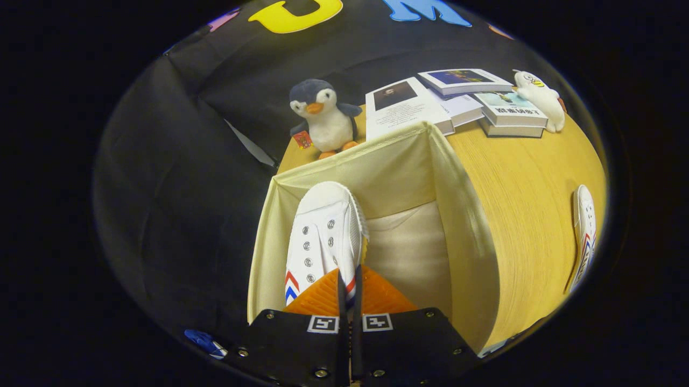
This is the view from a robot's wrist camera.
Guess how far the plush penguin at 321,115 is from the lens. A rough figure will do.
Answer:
34 cm
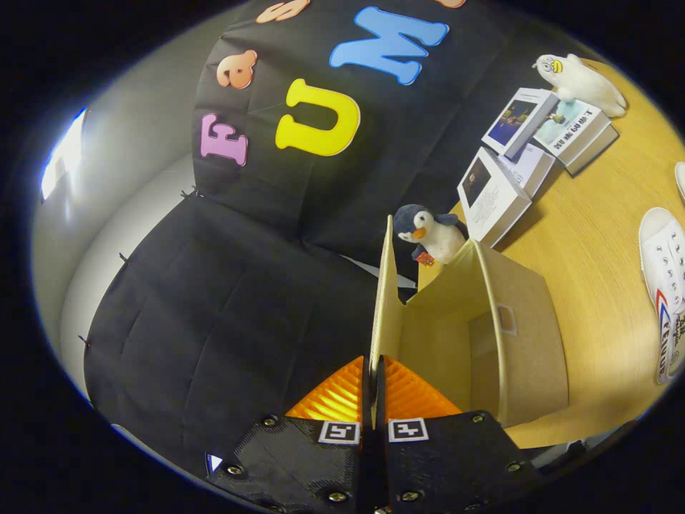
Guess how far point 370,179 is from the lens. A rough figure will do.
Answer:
84 cm
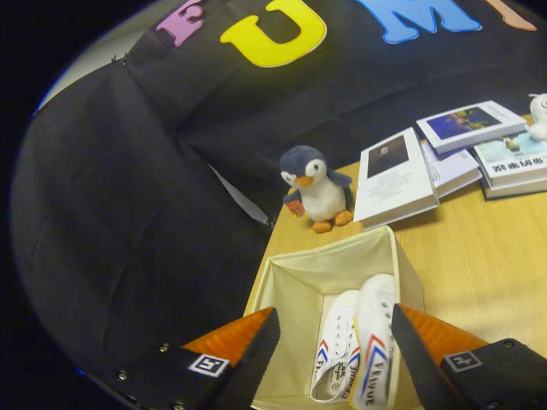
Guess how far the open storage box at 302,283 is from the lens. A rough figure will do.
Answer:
31 cm
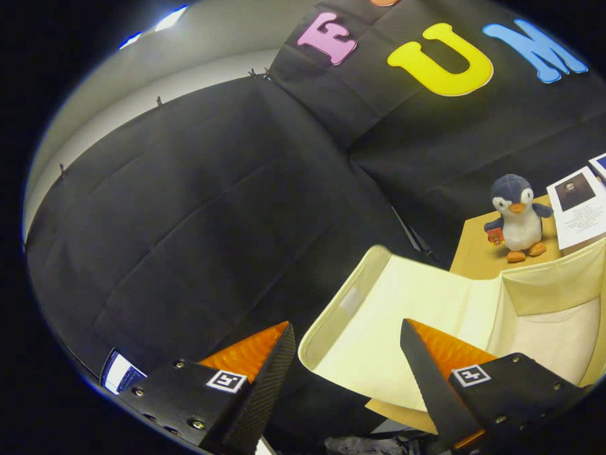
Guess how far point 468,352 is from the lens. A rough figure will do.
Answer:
7 cm
